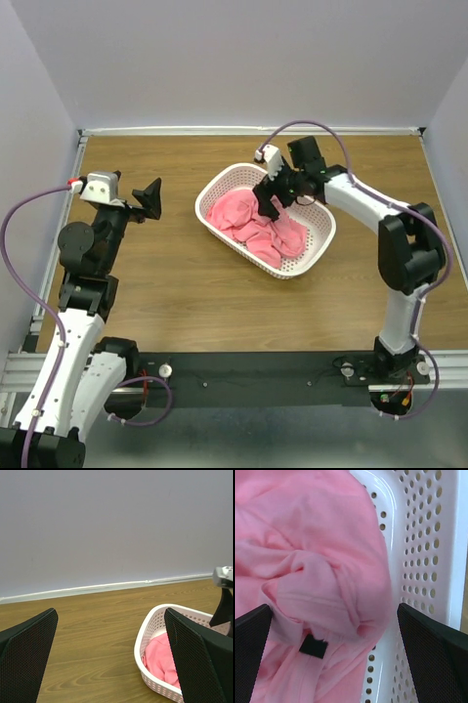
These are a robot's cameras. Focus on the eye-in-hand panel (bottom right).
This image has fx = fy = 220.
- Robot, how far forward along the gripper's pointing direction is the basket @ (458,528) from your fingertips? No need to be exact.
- I'd say 3cm.
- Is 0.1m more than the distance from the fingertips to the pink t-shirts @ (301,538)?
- Yes.
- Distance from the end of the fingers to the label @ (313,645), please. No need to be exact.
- It measures 5cm.
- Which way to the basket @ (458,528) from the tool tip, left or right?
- I'm going with right.
